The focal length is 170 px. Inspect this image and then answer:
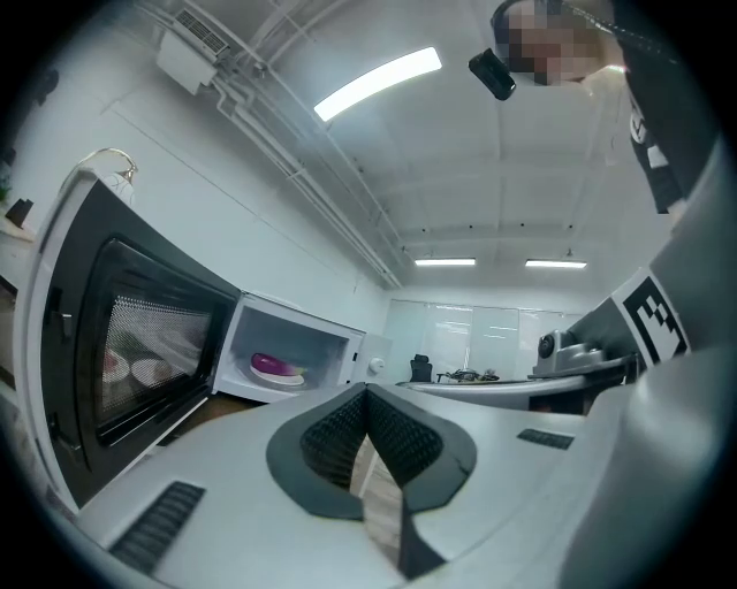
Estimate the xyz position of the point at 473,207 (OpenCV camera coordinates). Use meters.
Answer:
(1.982, -1.651, 2.800)

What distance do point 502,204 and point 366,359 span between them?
12.209 ft

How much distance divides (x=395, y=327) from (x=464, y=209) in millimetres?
3116

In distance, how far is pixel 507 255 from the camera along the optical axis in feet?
11.371

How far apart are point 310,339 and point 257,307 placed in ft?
1.072

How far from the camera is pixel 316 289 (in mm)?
3004

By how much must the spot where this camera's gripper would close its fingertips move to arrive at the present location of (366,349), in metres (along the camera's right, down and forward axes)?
(-0.014, 0.093, 0.341)

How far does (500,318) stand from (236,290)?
14.654 ft

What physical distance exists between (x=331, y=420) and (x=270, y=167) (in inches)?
121.57

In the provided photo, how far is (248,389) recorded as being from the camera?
0.316 metres

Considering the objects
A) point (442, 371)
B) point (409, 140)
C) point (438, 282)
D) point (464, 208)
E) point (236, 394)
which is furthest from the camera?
point (438, 282)

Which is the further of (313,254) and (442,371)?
(442,371)

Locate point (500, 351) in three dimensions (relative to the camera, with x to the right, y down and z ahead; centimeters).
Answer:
(280.8, 122.4, 310.8)

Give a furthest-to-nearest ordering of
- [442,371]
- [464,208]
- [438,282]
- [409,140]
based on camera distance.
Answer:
[438,282]
[442,371]
[464,208]
[409,140]

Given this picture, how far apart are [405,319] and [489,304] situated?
6.776 ft

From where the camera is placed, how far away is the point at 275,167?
2.075 meters

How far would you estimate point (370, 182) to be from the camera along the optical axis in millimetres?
2917

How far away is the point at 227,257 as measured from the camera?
1.783 metres

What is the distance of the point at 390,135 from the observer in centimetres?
202.4

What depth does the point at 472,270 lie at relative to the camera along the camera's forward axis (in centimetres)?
402.0

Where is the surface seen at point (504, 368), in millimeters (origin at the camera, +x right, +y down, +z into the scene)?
(2848, 1562, 2937)

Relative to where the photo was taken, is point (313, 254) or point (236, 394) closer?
point (236, 394)

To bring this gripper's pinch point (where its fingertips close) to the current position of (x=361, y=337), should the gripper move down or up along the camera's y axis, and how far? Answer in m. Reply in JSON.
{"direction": "down", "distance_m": 0.068}

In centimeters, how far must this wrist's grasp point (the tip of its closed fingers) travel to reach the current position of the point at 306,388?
43.3

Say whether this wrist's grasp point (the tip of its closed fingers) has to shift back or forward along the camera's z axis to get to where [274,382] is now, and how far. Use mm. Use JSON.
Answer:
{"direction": "forward", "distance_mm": 268}

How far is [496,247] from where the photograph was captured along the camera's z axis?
333.9cm

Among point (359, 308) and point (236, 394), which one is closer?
point (236, 394)
